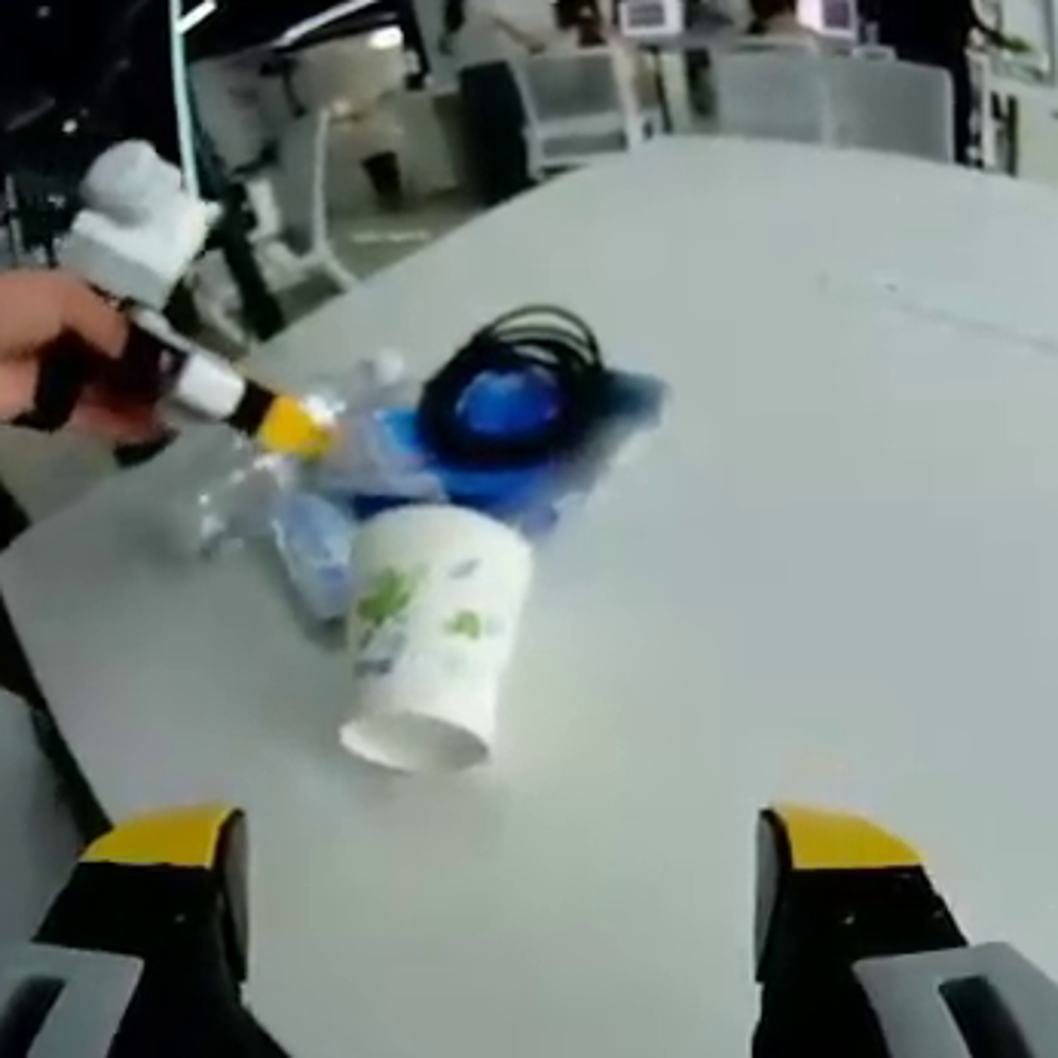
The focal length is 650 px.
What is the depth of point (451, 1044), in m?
0.15
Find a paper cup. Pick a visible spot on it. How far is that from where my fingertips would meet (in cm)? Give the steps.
Where the fingertips would meet: pixel (534, 790), depth ≈ 12.8 cm
Paper cup: pixel (438, 573), depth ≈ 22.5 cm
Forward = object depth − fingertip depth = 22.5 − 12.8 = 9.7 cm
Right of the fingertips ≈ -2.6 cm
Down from the fingertips ≈ -3.9 cm
Distance = √(forward² + right² + down²) = √(9.7² + (-2.6)² + (-3.9)²) = 10.8 cm
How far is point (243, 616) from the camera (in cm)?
31.8
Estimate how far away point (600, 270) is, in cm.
53.9
